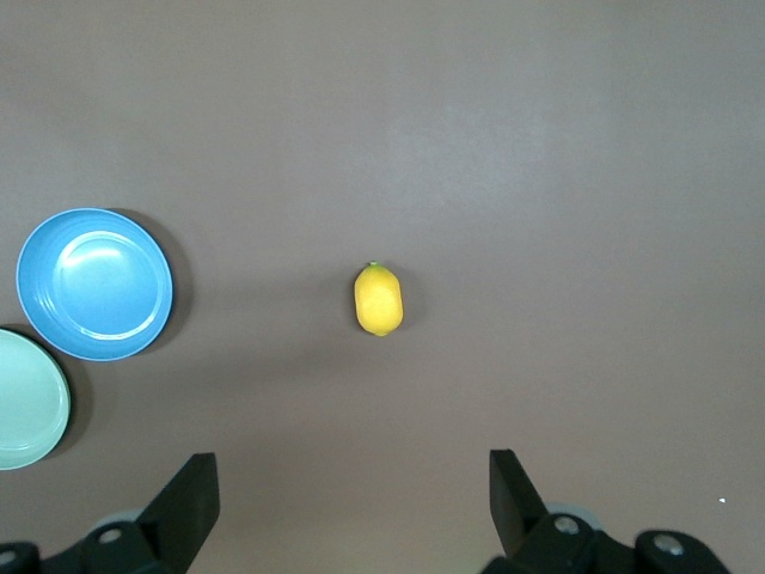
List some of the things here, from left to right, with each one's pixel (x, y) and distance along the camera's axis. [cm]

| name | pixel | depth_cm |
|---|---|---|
| mint green plate | [35, 401] | 62.5 |
| blue plate | [95, 284] | 59.8 |
| yellow lemon | [378, 295] | 54.6 |

